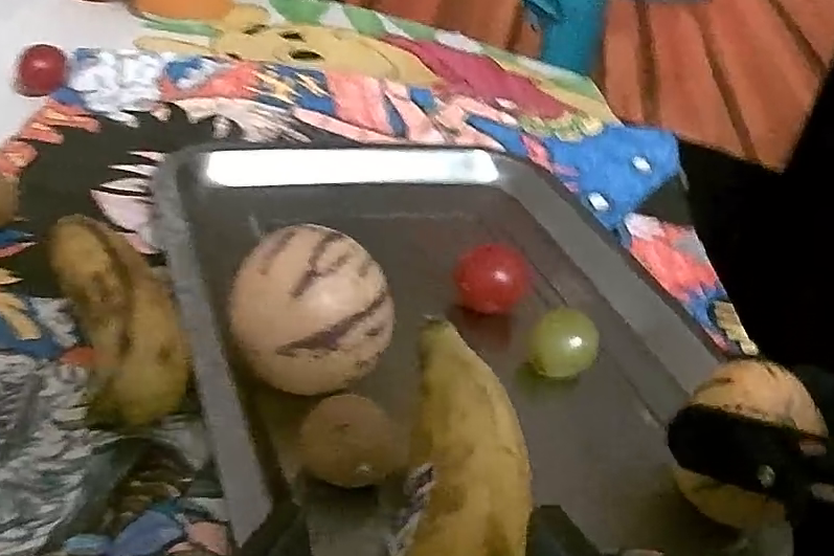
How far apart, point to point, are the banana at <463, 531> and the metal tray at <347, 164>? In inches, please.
9.7 inches
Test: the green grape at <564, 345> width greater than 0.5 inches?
yes
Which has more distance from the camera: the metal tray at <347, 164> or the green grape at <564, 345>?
the metal tray
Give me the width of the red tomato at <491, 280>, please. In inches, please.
1.2 inches
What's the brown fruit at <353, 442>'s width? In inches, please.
1.2 inches
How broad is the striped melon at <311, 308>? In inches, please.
2.0 inches
